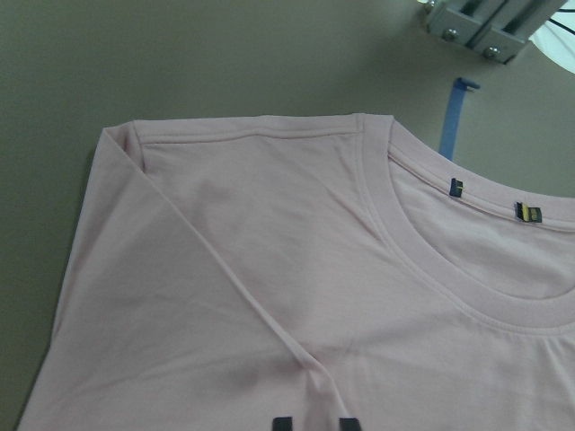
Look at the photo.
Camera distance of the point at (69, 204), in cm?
20.6 cm

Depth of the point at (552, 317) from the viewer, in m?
0.244 m

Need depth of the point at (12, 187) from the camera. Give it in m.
0.202 m

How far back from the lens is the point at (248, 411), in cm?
19.0 cm

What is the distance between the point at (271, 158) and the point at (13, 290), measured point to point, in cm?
14.2 cm

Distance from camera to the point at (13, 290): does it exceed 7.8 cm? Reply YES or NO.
YES

